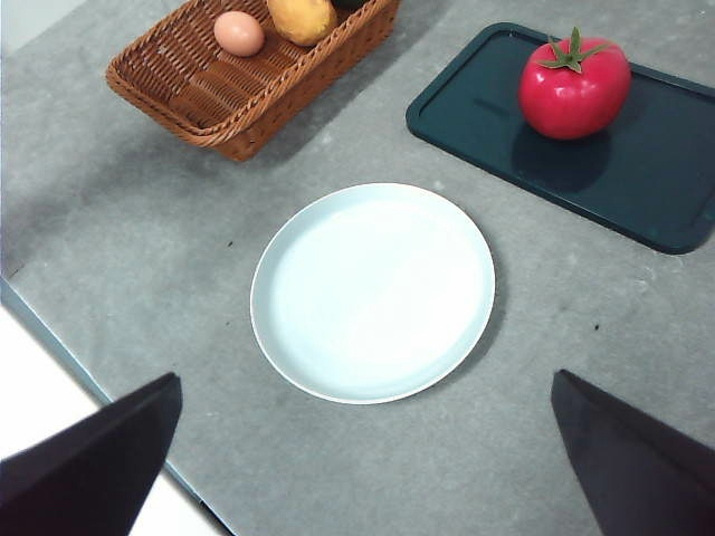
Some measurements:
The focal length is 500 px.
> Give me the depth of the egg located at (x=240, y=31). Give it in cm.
51.8 cm
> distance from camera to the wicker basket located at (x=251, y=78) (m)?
0.534 m
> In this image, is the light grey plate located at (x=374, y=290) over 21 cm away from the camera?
Yes
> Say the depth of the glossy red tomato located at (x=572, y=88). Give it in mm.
375 mm
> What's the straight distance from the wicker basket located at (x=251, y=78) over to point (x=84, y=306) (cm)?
28.1 cm
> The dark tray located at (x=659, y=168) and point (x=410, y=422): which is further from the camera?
The dark tray located at (x=659, y=168)
